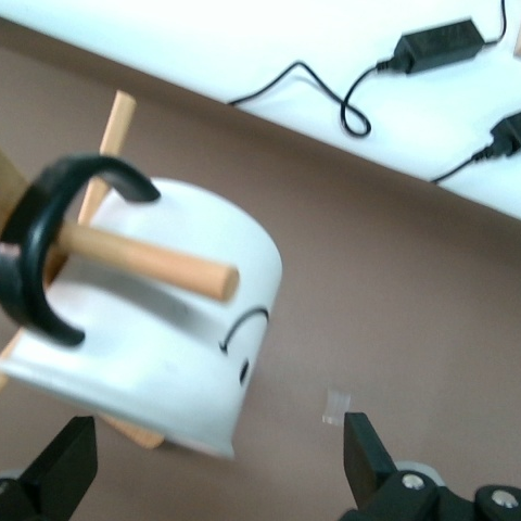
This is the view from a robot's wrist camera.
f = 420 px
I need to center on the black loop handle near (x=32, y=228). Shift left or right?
My answer: left.
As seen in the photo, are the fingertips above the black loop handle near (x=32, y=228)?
No.
